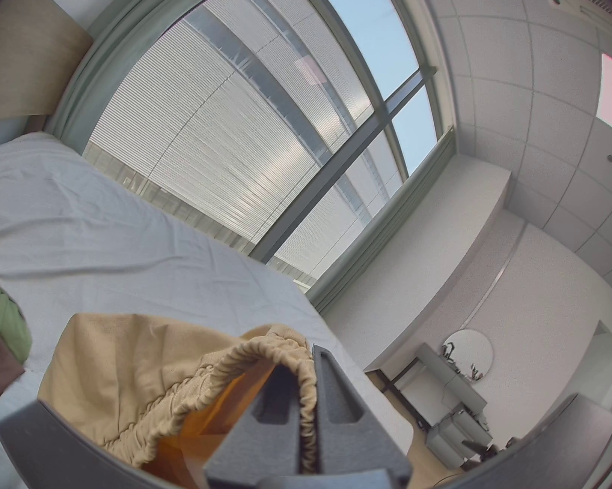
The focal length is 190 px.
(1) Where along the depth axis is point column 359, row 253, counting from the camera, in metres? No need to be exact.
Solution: 1.93 m
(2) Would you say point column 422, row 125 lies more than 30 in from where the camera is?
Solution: yes
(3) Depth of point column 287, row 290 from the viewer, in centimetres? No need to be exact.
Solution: 135 cm
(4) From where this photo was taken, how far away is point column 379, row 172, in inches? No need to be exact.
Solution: 69 in
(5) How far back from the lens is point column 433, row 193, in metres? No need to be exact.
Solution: 2.06 m
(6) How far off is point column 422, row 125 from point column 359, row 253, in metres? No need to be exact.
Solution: 1.65 m
